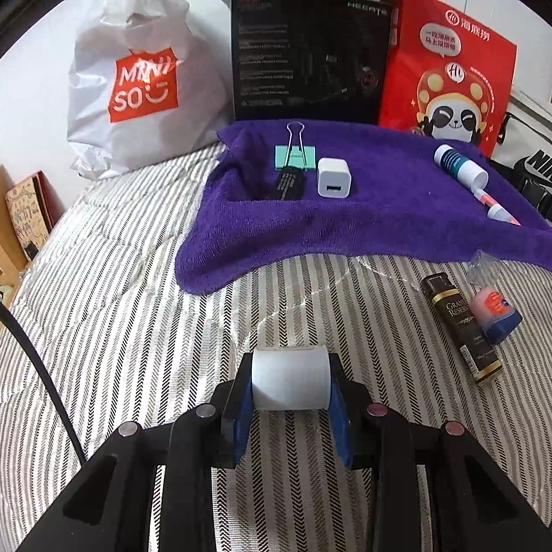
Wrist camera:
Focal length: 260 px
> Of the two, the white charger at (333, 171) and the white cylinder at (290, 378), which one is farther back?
the white charger
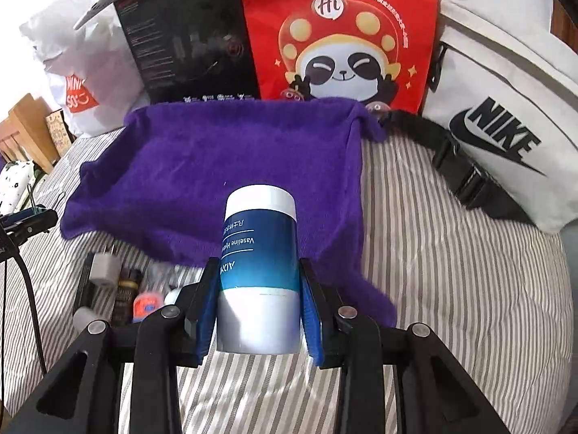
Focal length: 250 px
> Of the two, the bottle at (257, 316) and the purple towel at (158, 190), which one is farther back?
the purple towel
